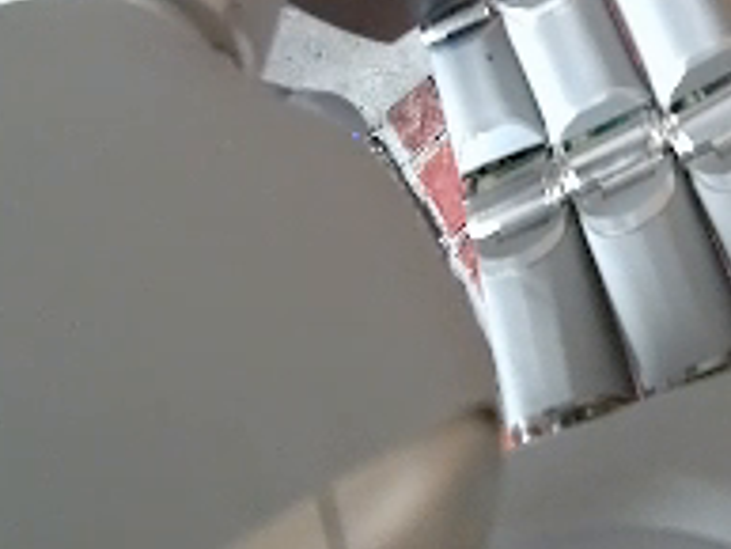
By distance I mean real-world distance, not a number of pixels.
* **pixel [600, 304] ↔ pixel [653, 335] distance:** 1 cm.
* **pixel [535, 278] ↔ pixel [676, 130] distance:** 3 cm.
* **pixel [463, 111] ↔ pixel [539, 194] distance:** 2 cm.
